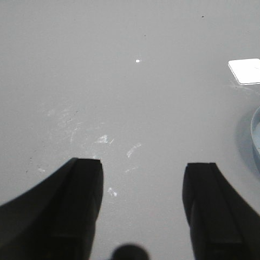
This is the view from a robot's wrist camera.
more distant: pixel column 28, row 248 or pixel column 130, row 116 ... pixel column 130, row 116
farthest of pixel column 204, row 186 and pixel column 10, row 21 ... pixel column 10, row 21
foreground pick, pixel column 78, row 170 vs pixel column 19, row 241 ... pixel column 19, row 241
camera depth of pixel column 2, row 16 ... 63 cm
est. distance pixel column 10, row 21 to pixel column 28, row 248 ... 66 cm
